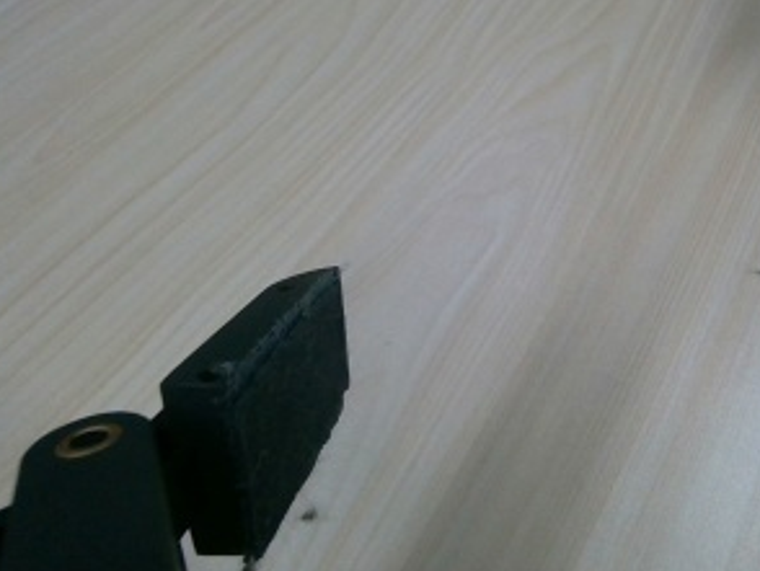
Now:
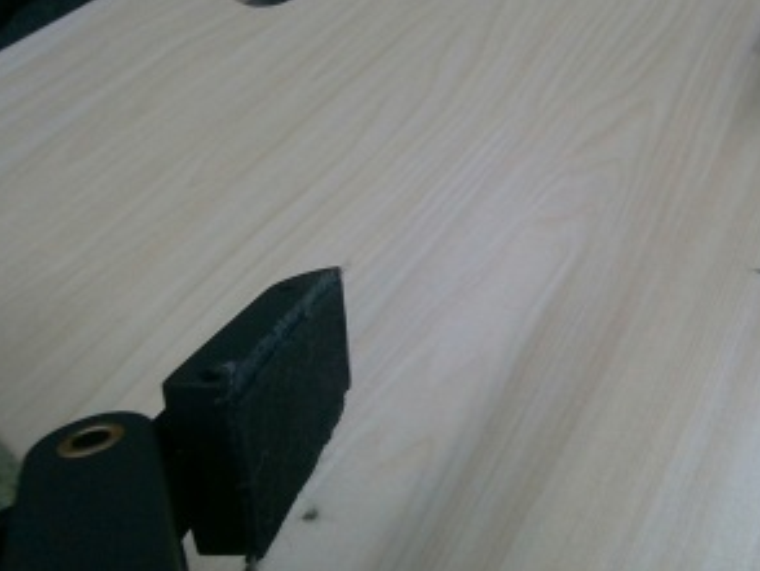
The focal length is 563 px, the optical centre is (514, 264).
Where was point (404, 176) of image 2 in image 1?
[300, 145]
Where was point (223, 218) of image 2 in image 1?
[73, 200]
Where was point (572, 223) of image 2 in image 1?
[502, 199]
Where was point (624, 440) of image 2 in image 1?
[549, 476]
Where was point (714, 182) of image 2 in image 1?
[680, 144]
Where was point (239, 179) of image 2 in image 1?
[98, 152]
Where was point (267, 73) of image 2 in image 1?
[145, 20]
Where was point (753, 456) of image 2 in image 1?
[711, 494]
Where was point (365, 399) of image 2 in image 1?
hidden
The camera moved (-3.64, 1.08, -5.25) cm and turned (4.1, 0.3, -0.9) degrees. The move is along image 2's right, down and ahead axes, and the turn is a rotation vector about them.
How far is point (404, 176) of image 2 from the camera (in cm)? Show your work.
In image 1: (300, 145)
Lens distortion: small
Corrected for the turn = (300, 145) rotated by (-4.1, -0.3, 0.9) degrees = (301, 183)
Disparity in x = 301 − 404 = -103 px
Pixels from centre = 301 − 514 = -213 px
Depth = (focal length × move right − pixels from centre × move ahead) / disparity = (563 × (-3.64) − (-213) × (-5.25)) / (-103) = (-2049.32 − 1118.25) / (-103) = -3167.57 / (-103) = 30.8 cm
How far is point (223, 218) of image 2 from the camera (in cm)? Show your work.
In image 1: (73, 200)
Lens distortion: small
Corrected for the turn = (73, 200) rotated by (-4.1, -0.3, 0.9) degrees = (72, 233)
Disparity in x = 72 − 223 = -151 px
Pixels from centre = 72 − 514 = -442 px
Depth = (focal length × move right − pixels from centre × move ahead) / disparity = (563 × (-3.64) − (-442) × (-5.25)) / (-151) = (-2049.32 − 2320.5) / (-151) = -4369.82 / (-151) = 28.9 cm
